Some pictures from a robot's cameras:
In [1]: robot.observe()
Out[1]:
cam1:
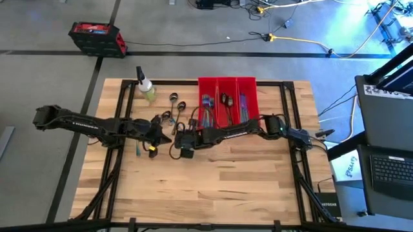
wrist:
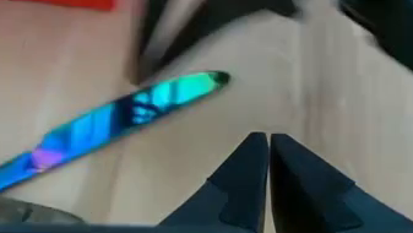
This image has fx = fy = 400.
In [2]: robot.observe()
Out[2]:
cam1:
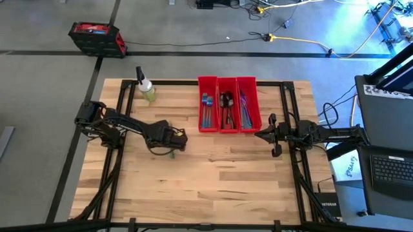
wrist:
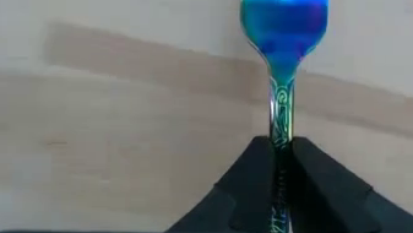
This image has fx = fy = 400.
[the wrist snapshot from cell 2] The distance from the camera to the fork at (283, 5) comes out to 10.0 centimeters.
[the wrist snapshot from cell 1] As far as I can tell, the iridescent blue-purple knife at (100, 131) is 21.1 centimeters from the camera.
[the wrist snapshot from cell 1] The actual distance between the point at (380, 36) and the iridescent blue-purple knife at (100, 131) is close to 14.3 centimeters.
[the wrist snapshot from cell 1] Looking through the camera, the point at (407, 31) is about 13.6 centimeters away.
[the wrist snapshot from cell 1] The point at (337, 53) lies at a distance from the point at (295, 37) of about 2.9 centimeters.
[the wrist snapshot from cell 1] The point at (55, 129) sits 21.2 centimeters from the camera.
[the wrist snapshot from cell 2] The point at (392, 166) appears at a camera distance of 15.2 centimeters.
